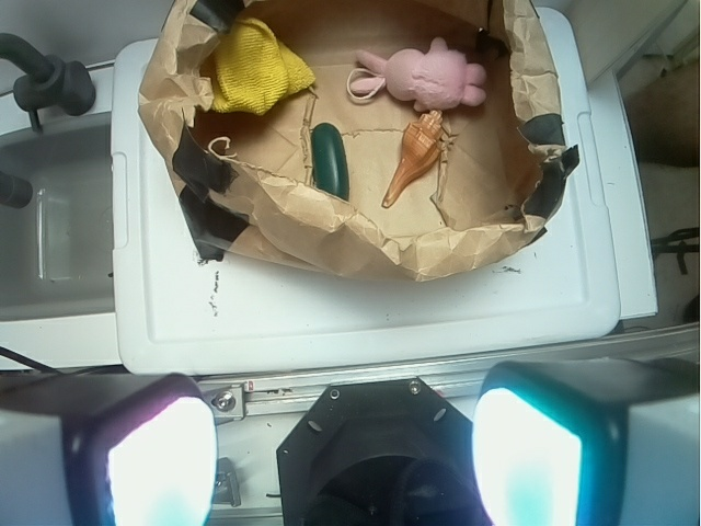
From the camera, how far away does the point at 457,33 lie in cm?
29.5

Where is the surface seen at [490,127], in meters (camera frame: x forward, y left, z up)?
(0.292, -0.130, 0.116)

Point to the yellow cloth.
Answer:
(255,68)

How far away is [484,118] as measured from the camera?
11.52 inches

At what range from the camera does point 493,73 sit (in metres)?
0.279

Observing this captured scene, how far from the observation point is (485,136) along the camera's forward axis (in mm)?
294

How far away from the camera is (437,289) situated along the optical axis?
0.306m

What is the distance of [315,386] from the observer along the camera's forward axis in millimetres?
310

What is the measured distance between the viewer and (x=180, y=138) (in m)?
0.203

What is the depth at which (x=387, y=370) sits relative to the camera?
1.007 feet

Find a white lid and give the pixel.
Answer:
(360, 311)

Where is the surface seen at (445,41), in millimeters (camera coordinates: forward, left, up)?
(287, -92, 187)
